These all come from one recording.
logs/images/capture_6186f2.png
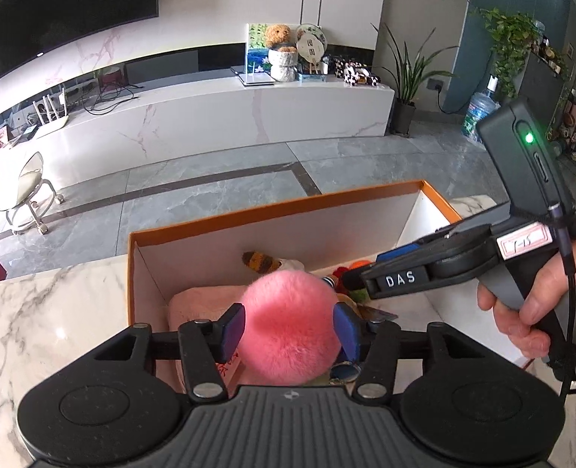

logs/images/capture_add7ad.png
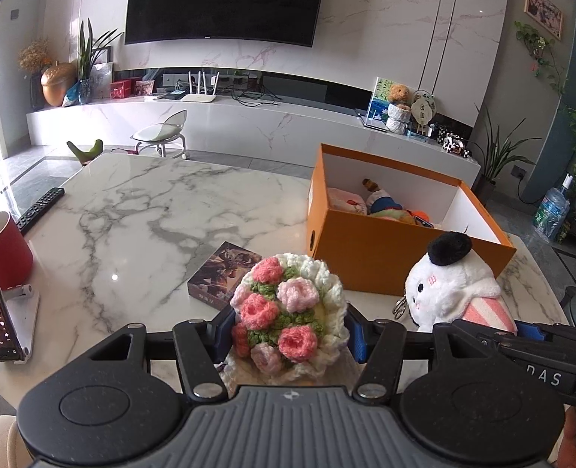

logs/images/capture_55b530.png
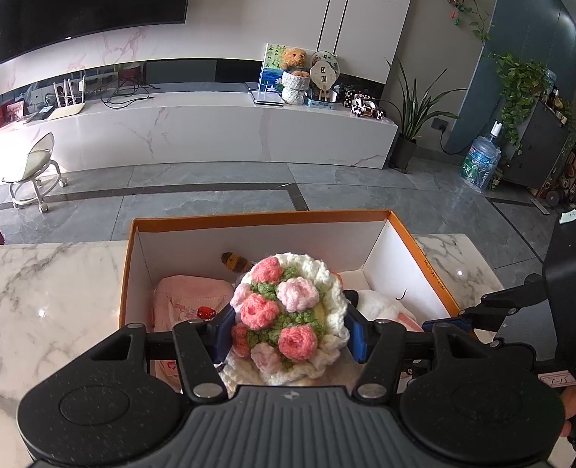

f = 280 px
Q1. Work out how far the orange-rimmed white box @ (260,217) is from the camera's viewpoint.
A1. 0.28 m

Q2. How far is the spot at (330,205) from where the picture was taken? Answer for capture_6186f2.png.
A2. 0.25 m

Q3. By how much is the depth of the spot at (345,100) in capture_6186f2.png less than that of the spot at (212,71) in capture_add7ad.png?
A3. 0.22 m

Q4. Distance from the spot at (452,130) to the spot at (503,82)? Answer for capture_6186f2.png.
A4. 0.69 m

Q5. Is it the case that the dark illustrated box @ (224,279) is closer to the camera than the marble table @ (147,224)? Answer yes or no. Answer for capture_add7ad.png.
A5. Yes

